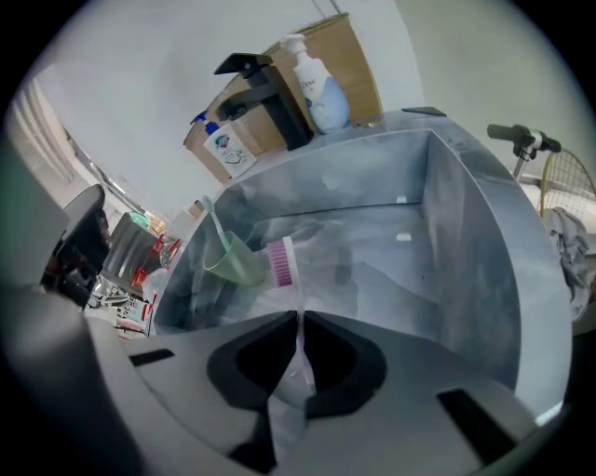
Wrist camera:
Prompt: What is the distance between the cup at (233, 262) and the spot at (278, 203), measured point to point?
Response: about 6.7 inches

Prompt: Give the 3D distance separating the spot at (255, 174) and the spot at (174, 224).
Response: about 36.8 inches

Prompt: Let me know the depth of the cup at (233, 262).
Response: about 8.8 inches

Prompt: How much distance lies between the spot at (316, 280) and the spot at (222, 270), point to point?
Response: about 6.2 inches

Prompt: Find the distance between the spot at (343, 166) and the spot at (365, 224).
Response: about 4.1 inches

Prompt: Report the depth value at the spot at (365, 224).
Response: about 9.2 inches

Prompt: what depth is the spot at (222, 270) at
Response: about 8.5 inches

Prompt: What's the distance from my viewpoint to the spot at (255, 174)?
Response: about 10.2 inches

